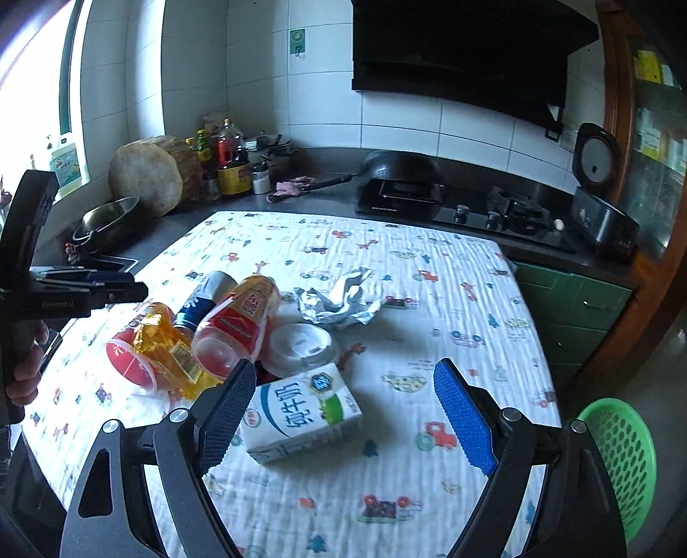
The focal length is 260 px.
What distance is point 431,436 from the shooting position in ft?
0.76

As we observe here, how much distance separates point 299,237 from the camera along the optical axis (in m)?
0.56

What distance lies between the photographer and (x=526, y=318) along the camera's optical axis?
0.36 metres

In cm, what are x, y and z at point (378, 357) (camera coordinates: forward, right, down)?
(31.7, 4.4, 8.0)

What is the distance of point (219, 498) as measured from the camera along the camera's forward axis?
17.2 cm

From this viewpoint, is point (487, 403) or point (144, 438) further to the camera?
point (487, 403)

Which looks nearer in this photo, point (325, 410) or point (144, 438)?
point (144, 438)

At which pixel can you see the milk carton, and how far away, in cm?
[300, 411], 21.7 cm

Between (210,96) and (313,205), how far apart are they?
2.598 ft

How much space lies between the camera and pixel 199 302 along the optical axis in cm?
30.3

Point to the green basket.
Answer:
(622, 464)

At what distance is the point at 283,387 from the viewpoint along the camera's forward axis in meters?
0.23

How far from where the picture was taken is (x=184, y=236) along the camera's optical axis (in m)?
0.60

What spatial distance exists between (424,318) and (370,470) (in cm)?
22.8

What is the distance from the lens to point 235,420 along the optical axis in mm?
80

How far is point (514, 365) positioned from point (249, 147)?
1.02m

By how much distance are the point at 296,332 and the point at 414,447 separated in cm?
18.8

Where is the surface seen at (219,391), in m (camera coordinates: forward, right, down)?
(0.080, -0.043, 0.034)

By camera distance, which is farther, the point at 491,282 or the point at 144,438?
the point at 491,282
